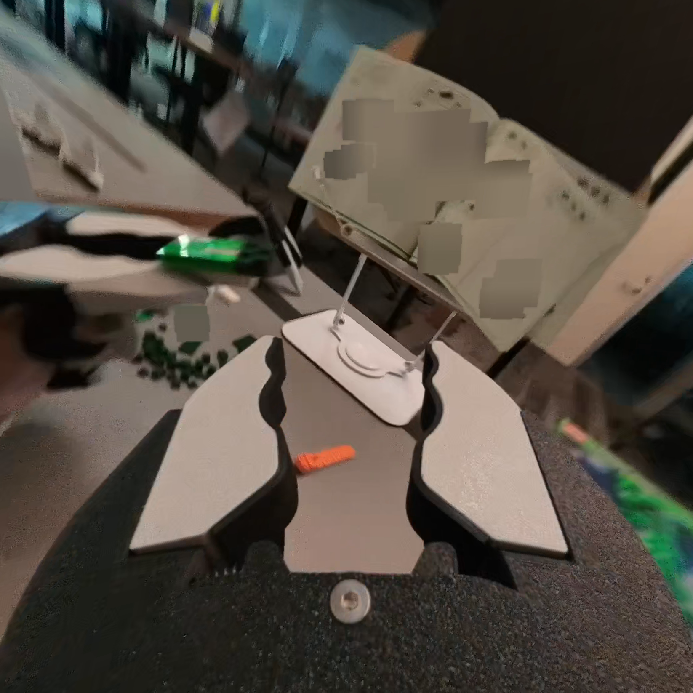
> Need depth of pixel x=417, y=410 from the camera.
~48.0 cm
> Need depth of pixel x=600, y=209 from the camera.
~37.1 cm
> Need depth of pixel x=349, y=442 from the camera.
~37.9 cm
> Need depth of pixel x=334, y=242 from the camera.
~314.5 cm
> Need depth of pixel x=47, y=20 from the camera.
~361.7 cm
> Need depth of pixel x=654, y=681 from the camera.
~4.2 cm
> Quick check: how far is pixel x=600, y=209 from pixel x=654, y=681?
~44.6 cm
